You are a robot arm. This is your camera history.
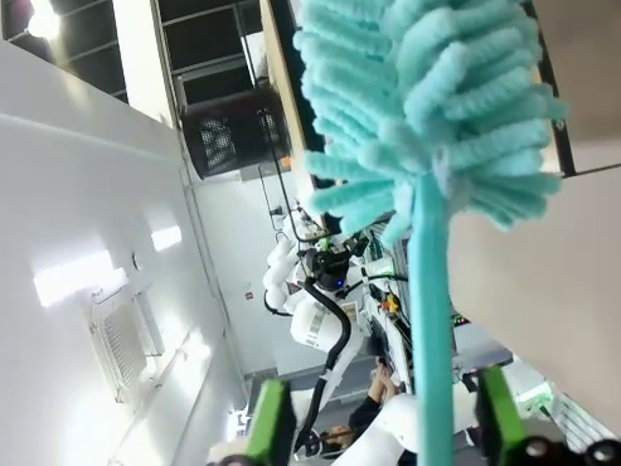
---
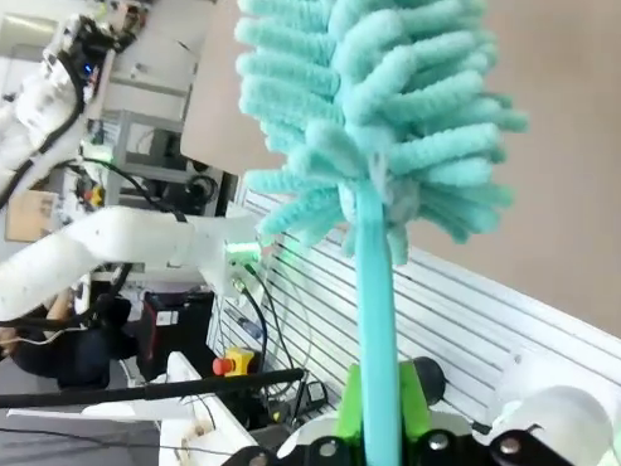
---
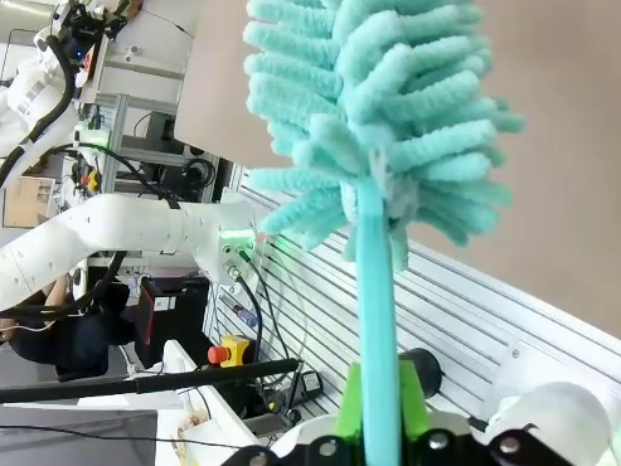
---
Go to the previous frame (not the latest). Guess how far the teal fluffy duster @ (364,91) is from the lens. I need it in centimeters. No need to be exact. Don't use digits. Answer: thirteen centimetres
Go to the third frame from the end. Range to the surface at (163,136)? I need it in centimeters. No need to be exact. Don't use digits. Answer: five hundred five centimetres
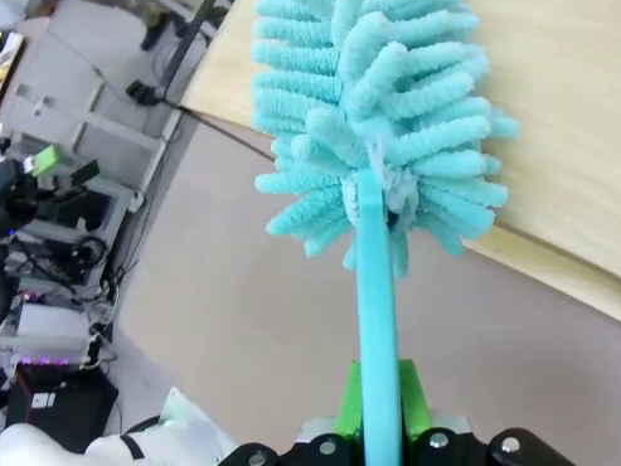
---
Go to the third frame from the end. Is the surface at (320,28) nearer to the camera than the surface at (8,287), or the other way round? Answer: the surface at (320,28)
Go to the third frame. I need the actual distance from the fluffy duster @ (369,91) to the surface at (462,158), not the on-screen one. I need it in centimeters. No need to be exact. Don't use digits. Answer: three centimetres
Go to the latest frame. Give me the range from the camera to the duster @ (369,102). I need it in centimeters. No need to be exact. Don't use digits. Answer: fourteen centimetres
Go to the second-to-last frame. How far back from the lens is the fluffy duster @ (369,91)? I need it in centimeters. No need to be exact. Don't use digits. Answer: thirteen centimetres
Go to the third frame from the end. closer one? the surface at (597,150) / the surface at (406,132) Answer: the surface at (406,132)
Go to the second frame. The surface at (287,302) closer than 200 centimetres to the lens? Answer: yes
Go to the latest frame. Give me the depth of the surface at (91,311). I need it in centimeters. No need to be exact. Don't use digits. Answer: two hundred five centimetres
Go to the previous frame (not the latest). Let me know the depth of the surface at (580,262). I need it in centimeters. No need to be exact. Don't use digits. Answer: thirty-six centimetres
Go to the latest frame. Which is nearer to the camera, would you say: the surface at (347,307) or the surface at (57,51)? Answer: the surface at (347,307)
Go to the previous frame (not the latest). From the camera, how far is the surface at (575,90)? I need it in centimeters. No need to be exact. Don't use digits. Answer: thirty-seven centimetres
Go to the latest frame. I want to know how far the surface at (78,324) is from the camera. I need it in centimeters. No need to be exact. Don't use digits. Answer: two hundred one centimetres
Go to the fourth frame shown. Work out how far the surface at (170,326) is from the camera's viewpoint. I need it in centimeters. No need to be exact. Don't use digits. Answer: seventy centimetres
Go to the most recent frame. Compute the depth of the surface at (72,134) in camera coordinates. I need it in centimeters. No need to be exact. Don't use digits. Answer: two hundred fifty-eight centimetres
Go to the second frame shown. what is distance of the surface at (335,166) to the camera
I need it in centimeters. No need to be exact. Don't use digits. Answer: thirteen centimetres
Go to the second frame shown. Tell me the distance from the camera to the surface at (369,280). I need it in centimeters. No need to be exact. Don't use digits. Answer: thirteen centimetres
